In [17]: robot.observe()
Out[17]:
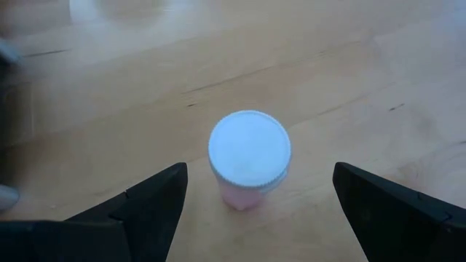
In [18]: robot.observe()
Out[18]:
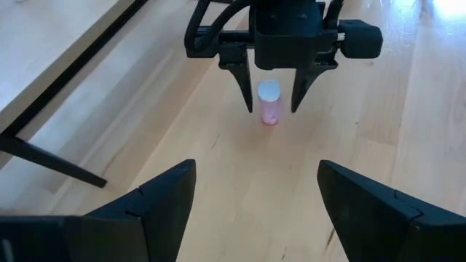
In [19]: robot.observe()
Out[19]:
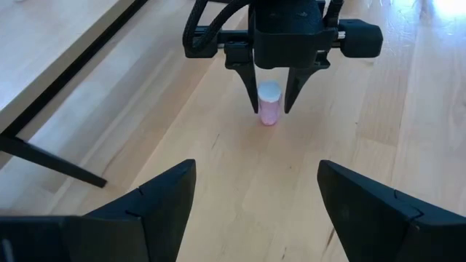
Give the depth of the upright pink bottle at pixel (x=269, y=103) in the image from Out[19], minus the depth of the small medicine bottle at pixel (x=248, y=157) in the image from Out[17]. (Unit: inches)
8
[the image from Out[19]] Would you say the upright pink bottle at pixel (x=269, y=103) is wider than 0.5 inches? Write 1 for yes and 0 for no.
1
